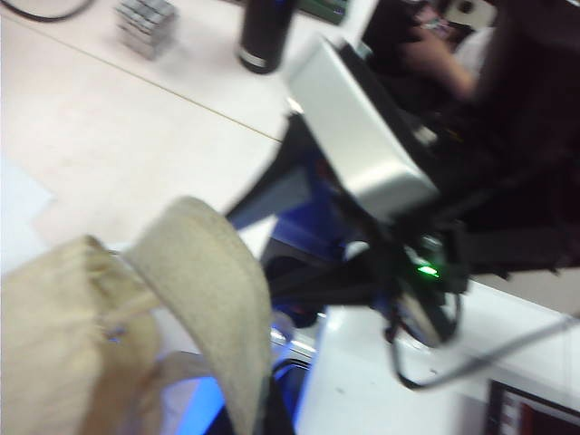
The depth of the surface at x=42, y=190 is 19.0 inches.
The surface at x=183, y=339 lies at roughly 17.8 inches from the camera.
From the viewpoint of this photo, the surface at x=89, y=206 is 19.3 inches away.
The actual distance between the surface at x=78, y=44 and the surface at x=89, y=206 is close to 9.9 inches.
